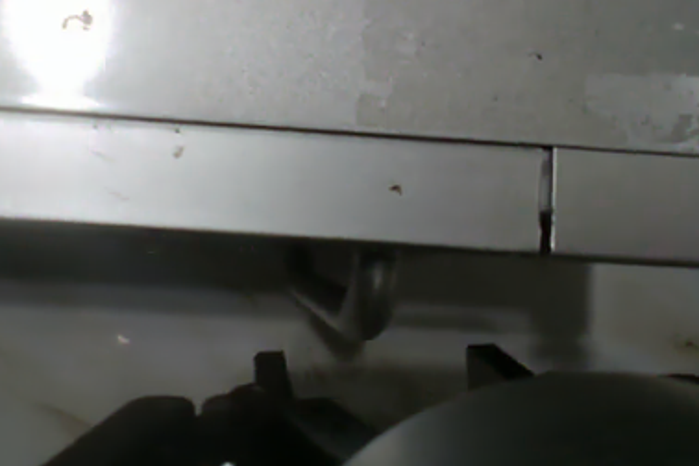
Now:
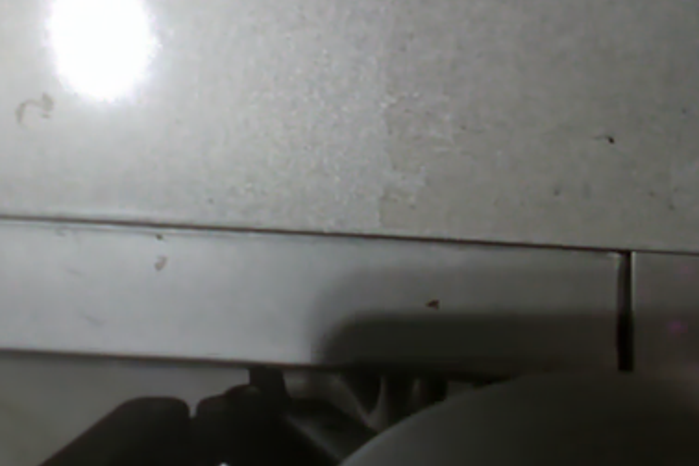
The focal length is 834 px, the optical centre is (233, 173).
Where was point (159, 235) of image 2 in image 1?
[178, 129]
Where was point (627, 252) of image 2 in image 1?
[550, 148]
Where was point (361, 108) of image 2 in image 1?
[343, 27]
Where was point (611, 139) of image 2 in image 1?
[539, 56]
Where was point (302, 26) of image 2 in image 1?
out of view
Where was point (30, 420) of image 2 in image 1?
[15, 356]
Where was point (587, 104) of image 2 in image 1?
[522, 28]
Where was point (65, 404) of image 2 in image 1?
[48, 340]
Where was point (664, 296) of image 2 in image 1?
[580, 182]
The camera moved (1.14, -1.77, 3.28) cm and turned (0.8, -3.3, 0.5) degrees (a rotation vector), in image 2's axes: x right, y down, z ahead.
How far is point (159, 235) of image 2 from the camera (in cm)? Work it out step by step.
Same point in image 1: (178, 129)
Lens distortion: small
Corrected for the turn = (178, 129) rotated by (-0.8, 3.3, -0.5) degrees = (226, 141)
Parallax in y = 141 - 235 = -94 px
Pixels from centre = 141 - 173 = -32 px
Depth = (focal length * move down - pixels from centre * move ahead) / parallax = (834 * (-1.77) - (-32) * 3.28) / (-94) = (-1476.18 - (-104.96)) / (-94) = -1371.22 / (-94) = 14.6 cm
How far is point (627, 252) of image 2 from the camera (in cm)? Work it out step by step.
Same point in image 1: (550, 148)
Lens distortion: small
Corrected for the turn = (550, 148) rotated by (-0.8, 3.3, -0.5) degrees = (606, 156)
Parallax in y = 156 - 252 = -96 px
Pixels from centre = 156 - 173 = -17 px
Depth = (focal length * move down - pixels from centre * move ahead) / parallax = (834 * (-1.77) - (-17) * 3.28) / (-96) = (-1476.18 - (-55.76)) / (-96) = -1420.42 / (-96) = 14.8 cm
